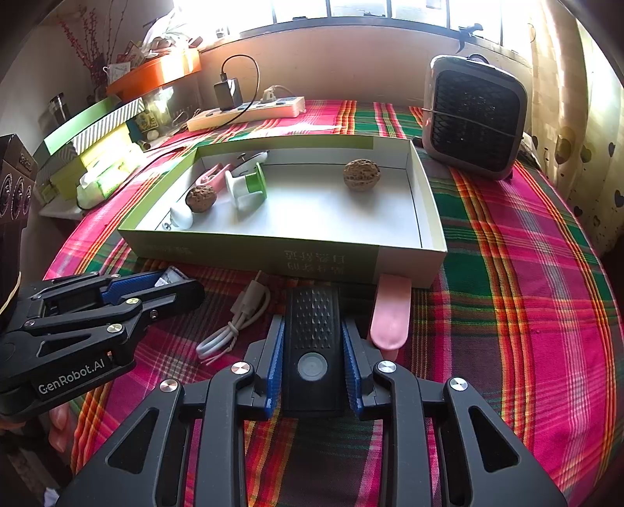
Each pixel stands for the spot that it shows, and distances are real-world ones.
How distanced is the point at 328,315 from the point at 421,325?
0.185 feet

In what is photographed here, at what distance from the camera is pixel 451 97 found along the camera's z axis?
167 mm

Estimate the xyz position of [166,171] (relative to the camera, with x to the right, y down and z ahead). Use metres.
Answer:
(-0.215, -0.136, 0.295)

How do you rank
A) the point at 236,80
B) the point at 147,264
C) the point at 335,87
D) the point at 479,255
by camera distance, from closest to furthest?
the point at 479,255 < the point at 147,264 < the point at 236,80 < the point at 335,87

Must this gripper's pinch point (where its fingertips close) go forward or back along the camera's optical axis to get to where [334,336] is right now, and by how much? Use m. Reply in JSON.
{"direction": "back", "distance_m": 0.025}

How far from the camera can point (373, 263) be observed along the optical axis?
0.125 metres

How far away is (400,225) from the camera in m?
0.171

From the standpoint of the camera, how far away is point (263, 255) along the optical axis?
13.7cm

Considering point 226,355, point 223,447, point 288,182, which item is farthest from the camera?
point 288,182

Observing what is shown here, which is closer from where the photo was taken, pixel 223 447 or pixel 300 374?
pixel 223 447

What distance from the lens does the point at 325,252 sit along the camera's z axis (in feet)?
0.411

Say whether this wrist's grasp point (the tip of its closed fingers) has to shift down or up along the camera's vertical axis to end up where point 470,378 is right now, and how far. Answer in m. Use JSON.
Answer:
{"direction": "down", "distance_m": 0.027}

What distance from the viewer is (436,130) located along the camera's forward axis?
0.667 ft

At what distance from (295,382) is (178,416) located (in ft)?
0.169

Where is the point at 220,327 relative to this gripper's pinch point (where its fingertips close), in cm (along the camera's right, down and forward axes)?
(-5.5, 0.3, 0.4)

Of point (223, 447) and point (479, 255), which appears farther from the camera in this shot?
point (479, 255)

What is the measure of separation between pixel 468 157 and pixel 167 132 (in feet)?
2.104

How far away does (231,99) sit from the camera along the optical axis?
0.381 meters

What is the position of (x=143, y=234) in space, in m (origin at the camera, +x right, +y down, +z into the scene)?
(-0.126, -0.021, 0.149)

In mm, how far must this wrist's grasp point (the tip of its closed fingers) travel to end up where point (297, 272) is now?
35

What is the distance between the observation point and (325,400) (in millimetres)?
88

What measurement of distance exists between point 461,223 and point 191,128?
1.733 ft

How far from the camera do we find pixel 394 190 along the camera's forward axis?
0.651ft

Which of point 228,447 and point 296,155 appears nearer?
point 228,447

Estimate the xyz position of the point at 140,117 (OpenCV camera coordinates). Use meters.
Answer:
(-0.464, -0.394, 0.443)

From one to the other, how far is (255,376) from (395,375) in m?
0.049

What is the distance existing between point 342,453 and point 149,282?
151mm
